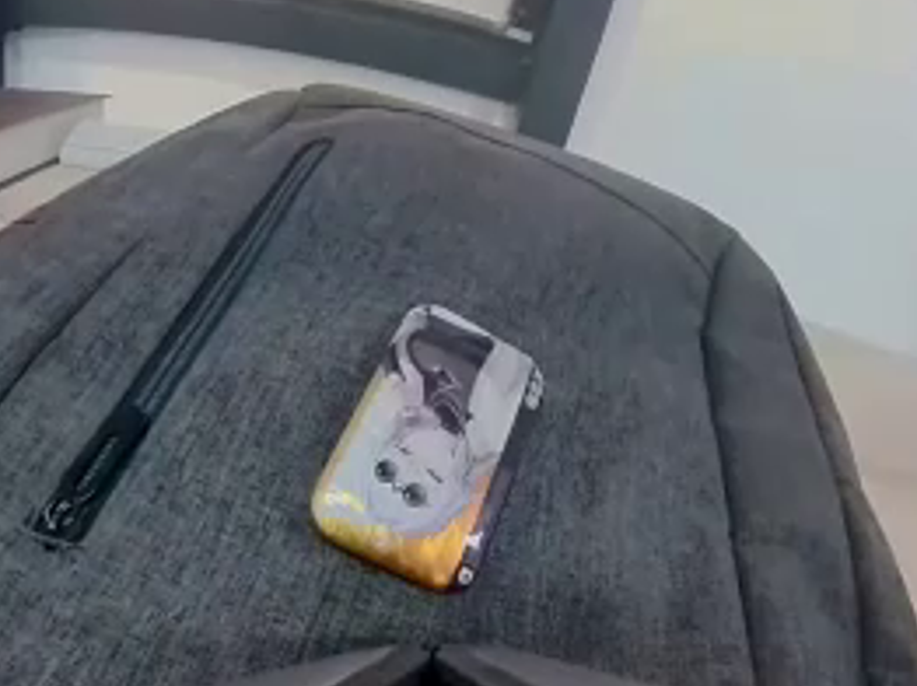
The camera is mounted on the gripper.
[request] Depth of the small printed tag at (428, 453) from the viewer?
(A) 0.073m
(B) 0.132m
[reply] (B) 0.132m
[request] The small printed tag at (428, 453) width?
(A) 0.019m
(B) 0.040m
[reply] (B) 0.040m
